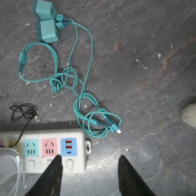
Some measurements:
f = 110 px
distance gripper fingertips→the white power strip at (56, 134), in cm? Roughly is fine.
16 centimetres

